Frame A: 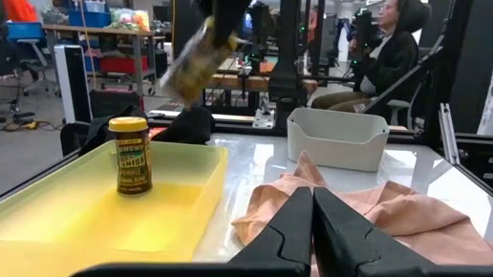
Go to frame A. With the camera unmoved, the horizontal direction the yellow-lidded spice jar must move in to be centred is right.
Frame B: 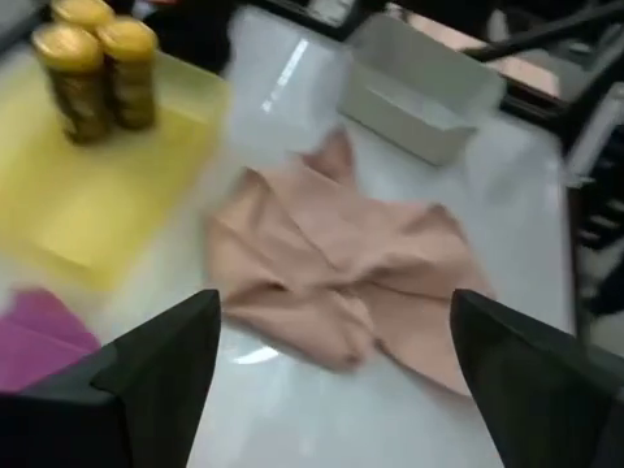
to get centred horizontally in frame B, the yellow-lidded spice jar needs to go right.
